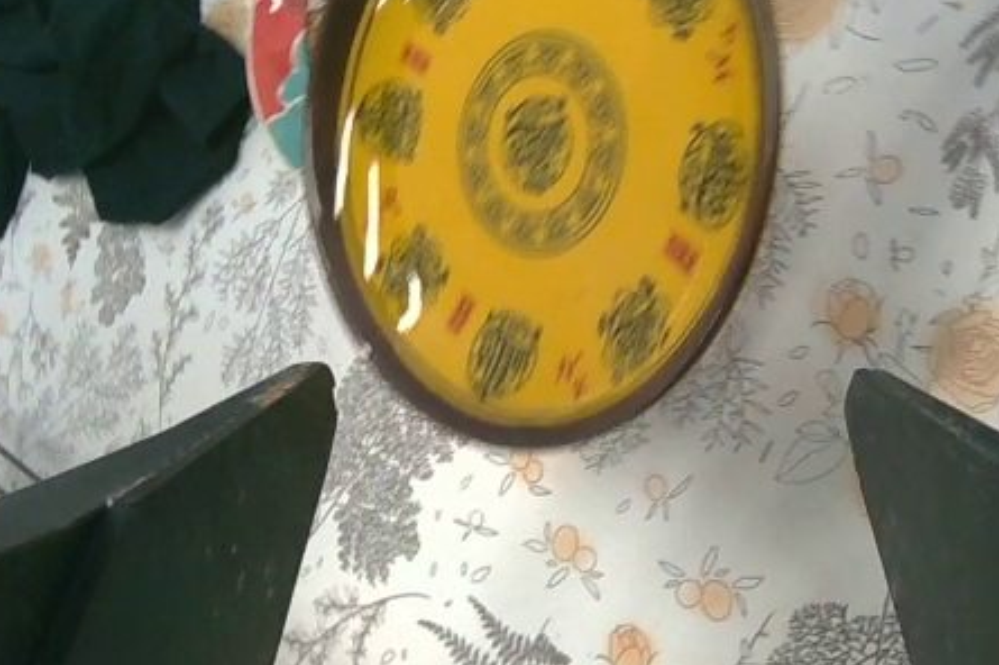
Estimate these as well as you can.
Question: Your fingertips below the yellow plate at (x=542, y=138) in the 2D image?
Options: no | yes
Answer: yes

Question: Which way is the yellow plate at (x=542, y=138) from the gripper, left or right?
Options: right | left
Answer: left

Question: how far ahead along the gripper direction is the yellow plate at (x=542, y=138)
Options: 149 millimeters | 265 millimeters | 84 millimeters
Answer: 84 millimeters

